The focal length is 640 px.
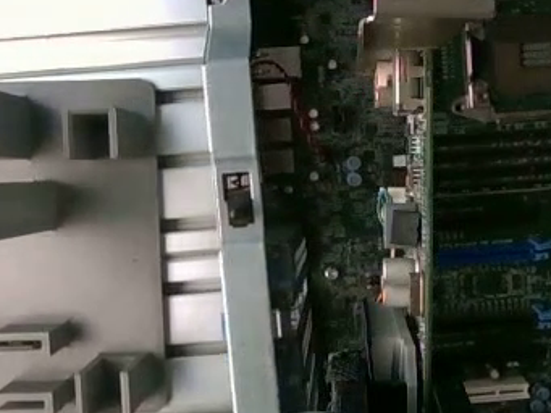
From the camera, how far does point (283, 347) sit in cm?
27.4

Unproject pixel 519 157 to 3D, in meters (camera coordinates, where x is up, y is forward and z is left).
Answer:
(0.029, 0.361, -0.144)

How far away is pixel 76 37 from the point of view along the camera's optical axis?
40.9cm

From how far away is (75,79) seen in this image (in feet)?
1.348

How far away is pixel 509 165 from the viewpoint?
14.26 inches

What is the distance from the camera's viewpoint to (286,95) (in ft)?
1.149

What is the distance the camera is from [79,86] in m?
0.406

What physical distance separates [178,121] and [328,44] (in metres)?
0.105

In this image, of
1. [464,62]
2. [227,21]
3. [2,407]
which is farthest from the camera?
[2,407]

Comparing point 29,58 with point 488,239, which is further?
point 29,58

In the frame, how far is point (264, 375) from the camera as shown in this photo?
0.773ft

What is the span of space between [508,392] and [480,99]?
174mm

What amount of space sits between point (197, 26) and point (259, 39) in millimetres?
44

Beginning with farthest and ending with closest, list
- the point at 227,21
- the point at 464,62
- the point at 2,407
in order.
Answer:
1. the point at 2,407
2. the point at 464,62
3. the point at 227,21

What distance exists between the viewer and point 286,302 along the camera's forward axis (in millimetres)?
274

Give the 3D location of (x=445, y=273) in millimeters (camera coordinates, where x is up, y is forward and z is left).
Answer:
(-40, 373, -102)

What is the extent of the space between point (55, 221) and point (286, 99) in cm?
16.7

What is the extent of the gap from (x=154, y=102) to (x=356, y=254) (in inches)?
6.10

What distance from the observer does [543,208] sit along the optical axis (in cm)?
36.3

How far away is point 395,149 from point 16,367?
270 mm

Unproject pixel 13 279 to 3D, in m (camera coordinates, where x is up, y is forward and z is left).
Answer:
(-0.045, 0.418, 0.160)

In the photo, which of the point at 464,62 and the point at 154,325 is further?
the point at 154,325

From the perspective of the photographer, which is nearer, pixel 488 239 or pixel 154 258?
pixel 488 239
